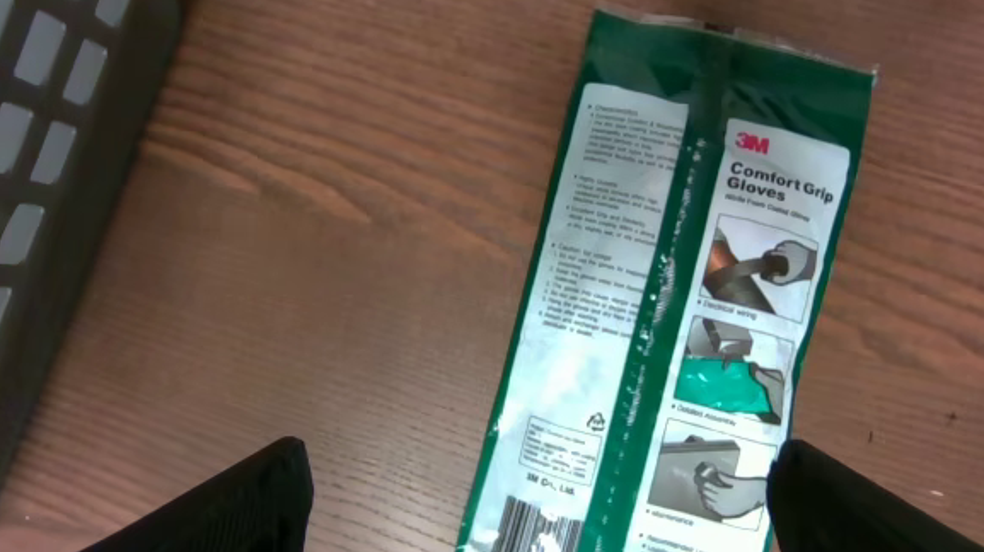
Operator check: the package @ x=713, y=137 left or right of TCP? right
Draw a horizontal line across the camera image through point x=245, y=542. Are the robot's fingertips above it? yes
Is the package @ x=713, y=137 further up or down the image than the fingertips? up
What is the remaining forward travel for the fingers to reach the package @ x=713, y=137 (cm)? 18.7 cm
